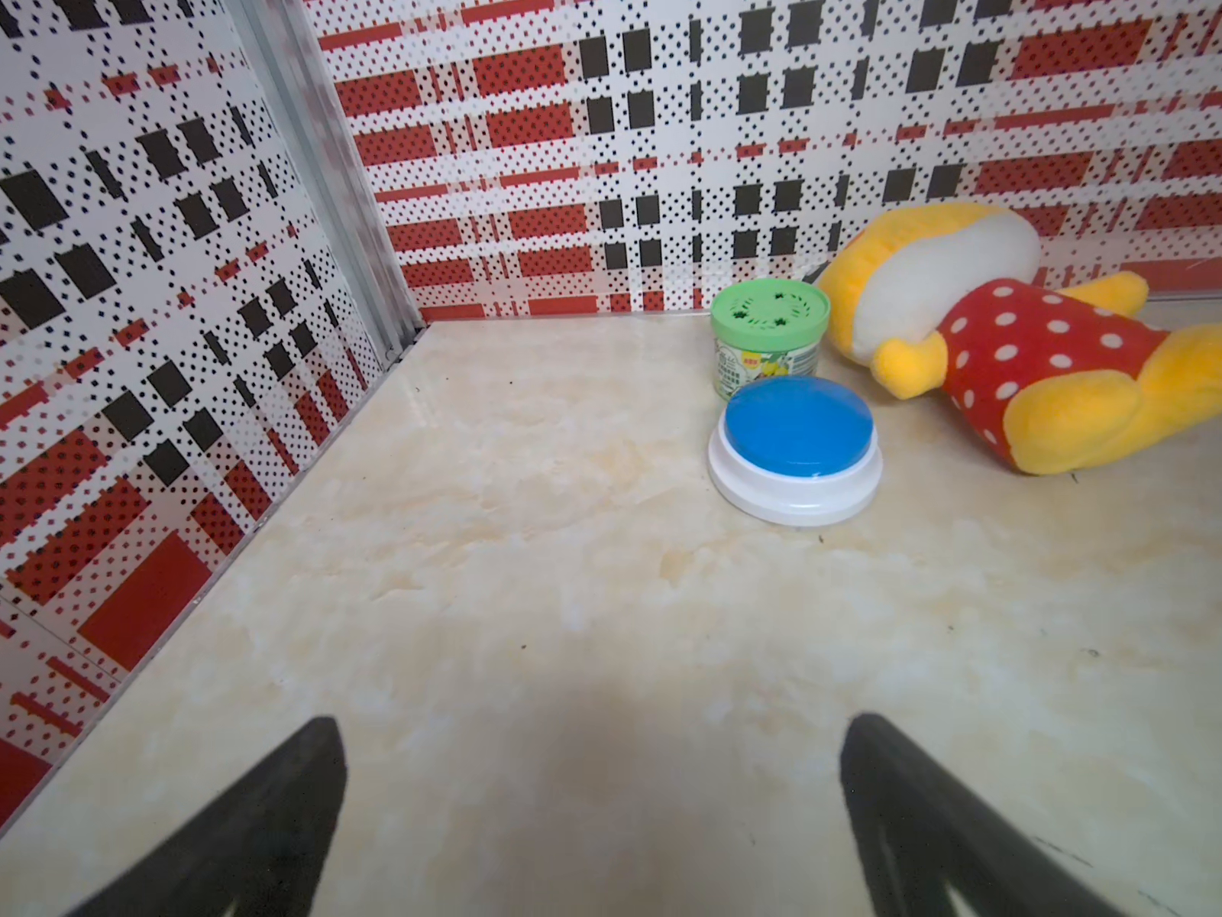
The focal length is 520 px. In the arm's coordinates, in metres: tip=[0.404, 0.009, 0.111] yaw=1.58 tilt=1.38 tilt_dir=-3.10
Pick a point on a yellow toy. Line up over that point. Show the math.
Yellow toy: at (1069, 383)
Where the gripper would land: (639, 912)
Offset right in the picture ≈ 0.198 m
Offset up in the picture ≈ 0.144 m
Picture right, in the arm's axes = (cos(yaw), sin(yaw)) = (cos(1.58), sin(1.58)) = (-0.009, 1.000)
Picture up, in the arm's axes = (-sin(yaw), cos(yaw)) = (-1.000, -0.009)
Move = offset right · picture right + offset up · picture up = 0.198 · (-0.009, 1.000) + 0.144 · (-1.000, -0.009) = (-0.146, 0.197) m
New position = tip + move = (0.404, 0.009) + (-0.146, 0.197) = (0.258, 0.206) m
Length of the move = √((-0.146)² + 0.197²) = 0.245 m
Lined up before moving (within 0.02 m)? 0.245 ≥ 0.02, so no
